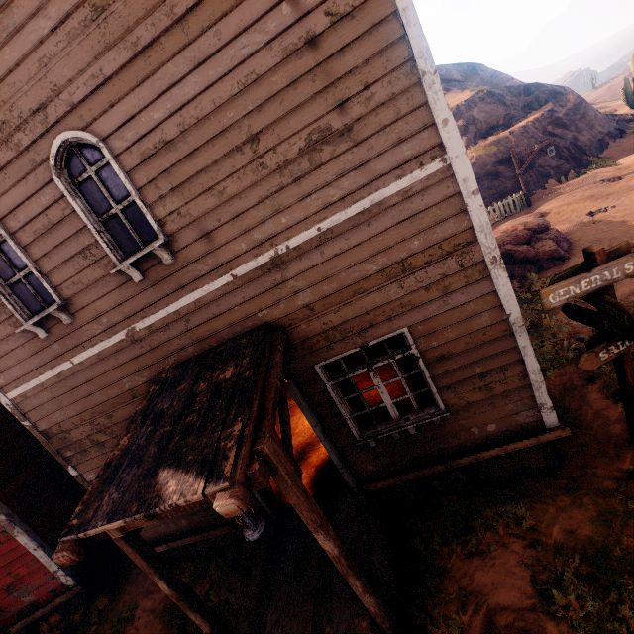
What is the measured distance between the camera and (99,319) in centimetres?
474

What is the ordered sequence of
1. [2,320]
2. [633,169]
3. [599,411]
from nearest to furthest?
[2,320], [599,411], [633,169]

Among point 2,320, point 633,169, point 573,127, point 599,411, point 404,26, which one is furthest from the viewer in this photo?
point 573,127

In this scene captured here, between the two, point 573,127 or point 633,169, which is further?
point 573,127

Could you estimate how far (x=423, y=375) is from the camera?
4.54 metres

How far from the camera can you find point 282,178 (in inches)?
148

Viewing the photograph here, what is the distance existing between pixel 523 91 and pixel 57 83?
29.0 metres

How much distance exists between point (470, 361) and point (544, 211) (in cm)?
1490

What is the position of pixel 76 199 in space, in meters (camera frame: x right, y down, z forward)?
(-3.10, -1.52, 4.09)

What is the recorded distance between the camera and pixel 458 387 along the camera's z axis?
4512 mm

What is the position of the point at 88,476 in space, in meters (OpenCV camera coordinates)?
(-4.34, 3.04, 6.03)

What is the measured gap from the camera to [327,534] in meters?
3.20

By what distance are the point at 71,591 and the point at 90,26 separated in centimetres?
986

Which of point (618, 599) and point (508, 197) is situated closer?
point (618, 599)

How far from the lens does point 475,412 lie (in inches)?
182

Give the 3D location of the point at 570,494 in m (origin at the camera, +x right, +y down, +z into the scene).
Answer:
(3.65, 2.57, 4.57)

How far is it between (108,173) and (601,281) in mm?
11406

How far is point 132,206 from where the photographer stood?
1068 cm

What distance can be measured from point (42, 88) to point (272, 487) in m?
7.02

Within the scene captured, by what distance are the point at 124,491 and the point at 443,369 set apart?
3.99 meters

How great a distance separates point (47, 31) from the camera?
3.45 m

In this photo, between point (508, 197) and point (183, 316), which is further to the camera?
point (508, 197)

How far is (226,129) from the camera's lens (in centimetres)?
363
